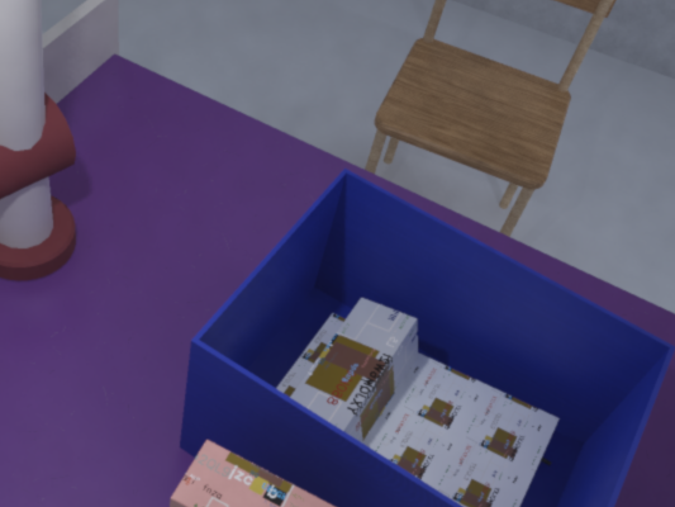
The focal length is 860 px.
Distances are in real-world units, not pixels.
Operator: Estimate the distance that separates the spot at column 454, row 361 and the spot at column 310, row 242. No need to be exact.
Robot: 0.25 meters
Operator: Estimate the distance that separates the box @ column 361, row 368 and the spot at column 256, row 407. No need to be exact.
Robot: 0.17 meters
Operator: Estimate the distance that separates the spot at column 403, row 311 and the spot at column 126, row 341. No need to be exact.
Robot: 0.35 meters
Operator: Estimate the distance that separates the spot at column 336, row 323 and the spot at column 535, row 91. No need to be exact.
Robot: 1.42 meters
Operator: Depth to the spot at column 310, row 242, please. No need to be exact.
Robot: 1.00 meters
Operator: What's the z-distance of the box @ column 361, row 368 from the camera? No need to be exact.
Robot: 0.95 meters
